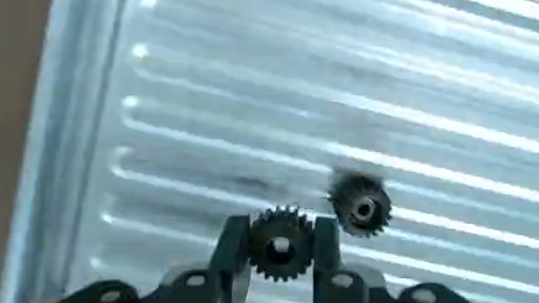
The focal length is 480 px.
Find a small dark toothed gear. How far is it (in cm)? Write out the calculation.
Pixel: (280, 234)
Edge pixels: (281, 208), (281, 280)
Size in pixels = 280 - 208 = 72 px
Actual size ≈ 2.1 cm
Distance = focal length * actual size / size in pixels = 480 * 2.1 / 72 = 14.0 cm
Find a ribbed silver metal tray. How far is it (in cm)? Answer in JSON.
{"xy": [253, 42], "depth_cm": 17.7}
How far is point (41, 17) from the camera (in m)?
0.174
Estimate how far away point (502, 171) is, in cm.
19.3
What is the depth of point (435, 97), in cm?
18.6
